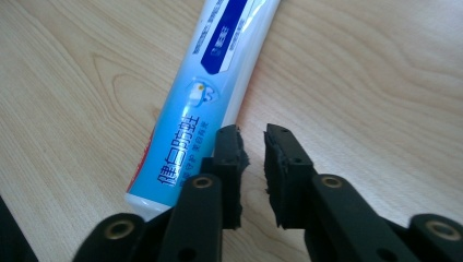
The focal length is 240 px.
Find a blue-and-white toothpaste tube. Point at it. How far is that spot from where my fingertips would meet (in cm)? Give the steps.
Where the fingertips would meet: pixel (249, 144), depth ≈ 11.2 cm
Blue-and-white toothpaste tube: pixel (206, 94), depth ≈ 11.6 cm
Forward = object depth − fingertip depth = 11.6 − 11.2 = 0.4 cm
Right of the fingertips ≈ -2.1 cm
Down from the fingertips ≈ -2.4 cm
Total distance = √(forward² + right² + down²) = √(0.4² + (-2.1)² + (-2.4)²) = 3.2 cm
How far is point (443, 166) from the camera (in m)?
0.120
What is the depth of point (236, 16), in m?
0.132
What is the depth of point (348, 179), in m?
0.124
